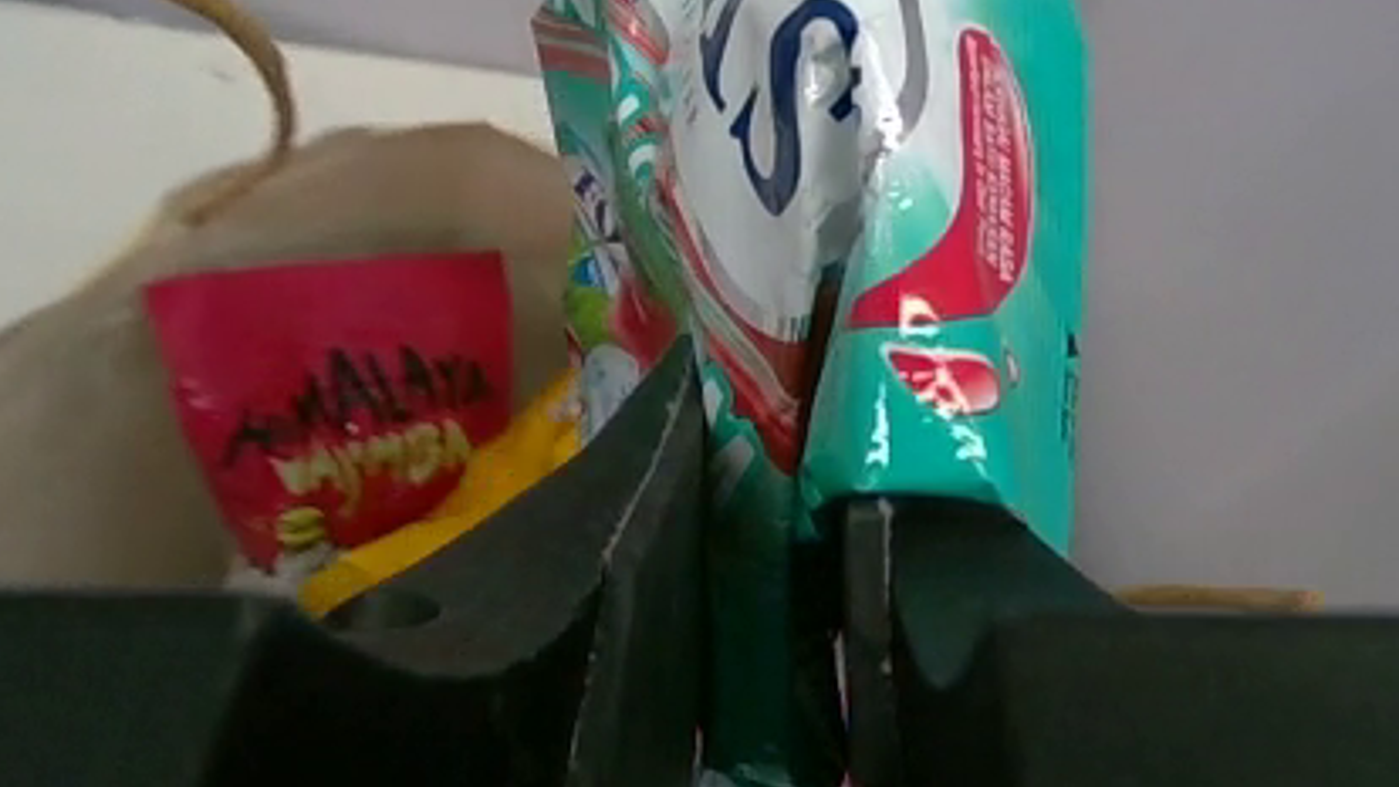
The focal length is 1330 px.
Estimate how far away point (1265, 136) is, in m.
0.496
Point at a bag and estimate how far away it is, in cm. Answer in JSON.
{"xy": [45, 467], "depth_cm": 23.9}
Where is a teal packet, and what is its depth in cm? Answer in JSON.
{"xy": [812, 55], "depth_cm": 11.1}
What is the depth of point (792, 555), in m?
0.107
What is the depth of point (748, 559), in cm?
11.3
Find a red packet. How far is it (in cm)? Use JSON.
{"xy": [339, 390], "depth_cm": 28.1}
